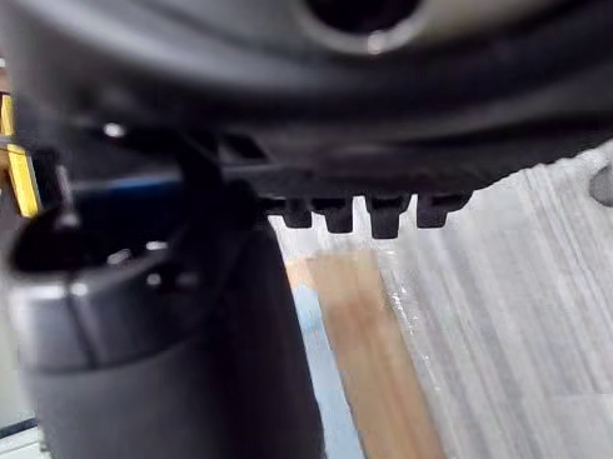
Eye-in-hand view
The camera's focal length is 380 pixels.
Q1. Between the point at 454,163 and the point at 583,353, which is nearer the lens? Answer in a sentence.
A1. Pretty sure it's the point at 454,163.

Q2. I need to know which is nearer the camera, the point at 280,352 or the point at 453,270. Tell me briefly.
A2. The point at 280,352, by the look of it.

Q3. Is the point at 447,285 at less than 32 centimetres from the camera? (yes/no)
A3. No

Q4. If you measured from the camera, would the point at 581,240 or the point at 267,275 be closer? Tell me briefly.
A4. The point at 267,275.

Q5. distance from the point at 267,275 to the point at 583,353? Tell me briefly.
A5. About 77.0 centimetres, straight-line.

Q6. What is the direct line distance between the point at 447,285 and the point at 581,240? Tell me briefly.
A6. ~24.6 centimetres

